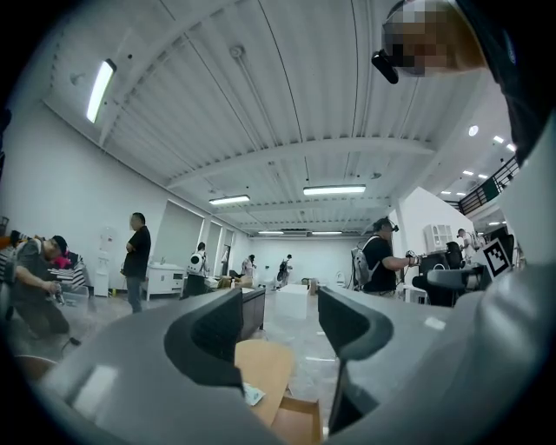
Input: camera to the point at (358, 178) distance pls
Tell me briefly.
Output: I'd estimate 2.37 metres.
Input: distance from camera to the point at (308, 183)? Tell me briefly.
Output: Estimated at 2.75 metres.
Input: How far is the point at (246, 337) away from the point at (234, 200)? Tell me briefly.
Output: About 2.66 metres, straight-line.
Input: From the camera, how far is the point at (234, 200)? Tell me briefly.
Output: Roughly 2.95 metres.
Input: how far is it the point at (308, 183) to the point at (184, 238)
Tell me briefly.
Output: I get 3.87 metres.
